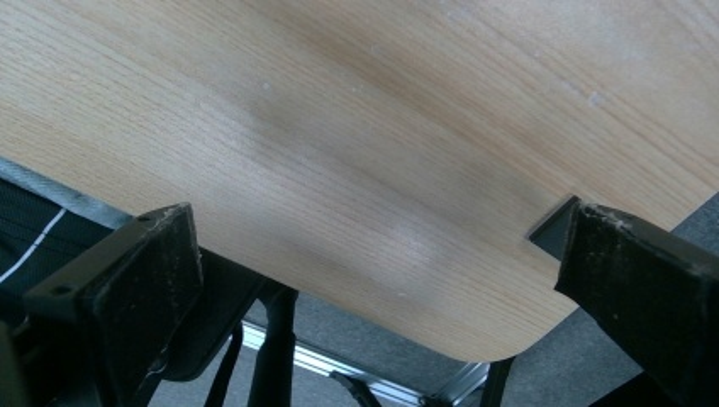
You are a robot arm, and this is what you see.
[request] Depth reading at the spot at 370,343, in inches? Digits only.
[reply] 43.5
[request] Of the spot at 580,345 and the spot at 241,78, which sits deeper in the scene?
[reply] spot at 580,345
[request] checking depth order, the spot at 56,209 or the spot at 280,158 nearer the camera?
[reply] spot at 280,158
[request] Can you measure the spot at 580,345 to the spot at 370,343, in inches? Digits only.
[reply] 24.2
